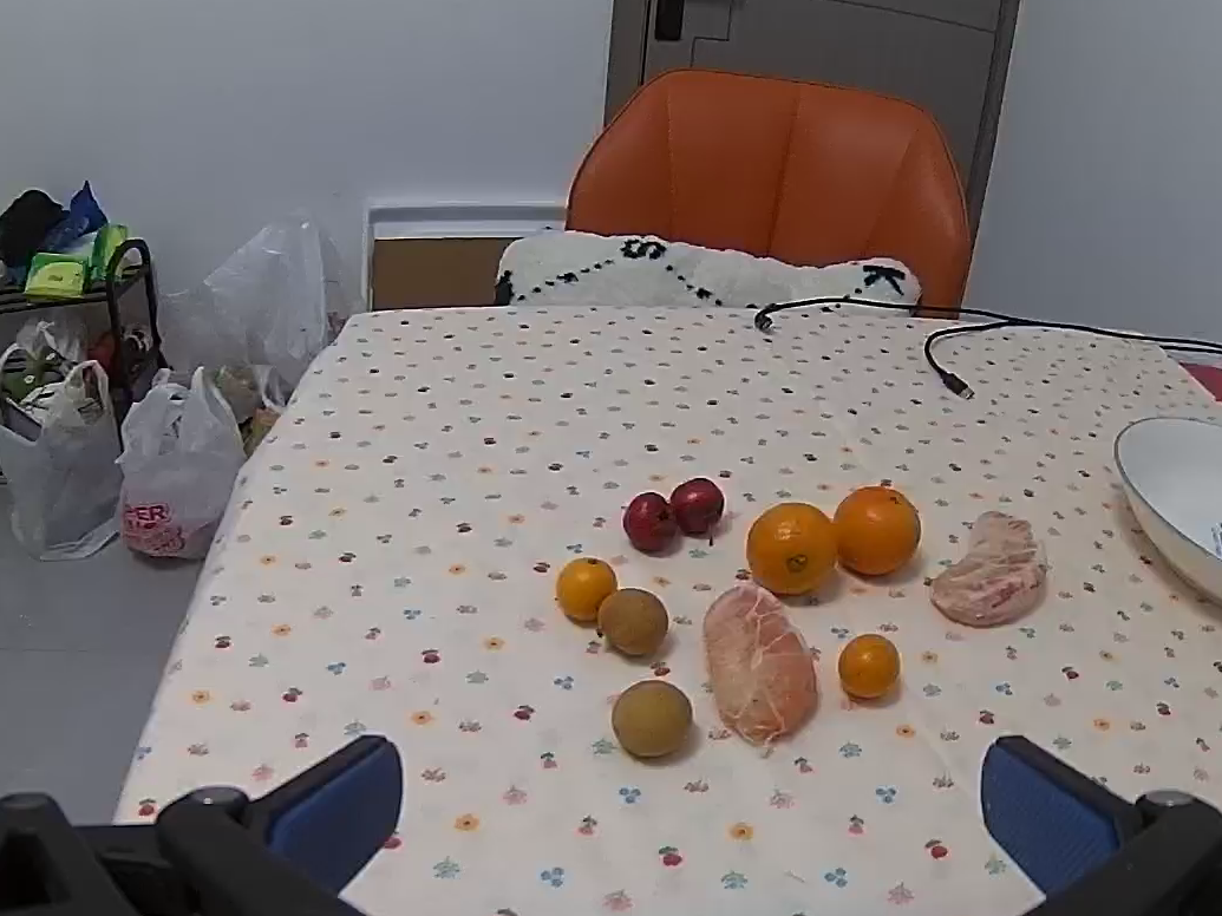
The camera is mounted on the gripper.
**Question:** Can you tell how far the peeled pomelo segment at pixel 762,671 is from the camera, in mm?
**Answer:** roughly 319 mm

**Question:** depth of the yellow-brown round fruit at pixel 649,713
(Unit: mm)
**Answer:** roughly 291 mm

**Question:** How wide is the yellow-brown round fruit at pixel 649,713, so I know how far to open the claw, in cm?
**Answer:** roughly 2.7 cm

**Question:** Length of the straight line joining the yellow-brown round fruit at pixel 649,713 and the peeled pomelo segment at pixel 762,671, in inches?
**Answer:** roughly 1.9 in

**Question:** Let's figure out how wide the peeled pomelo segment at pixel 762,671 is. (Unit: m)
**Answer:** roughly 0.038 m

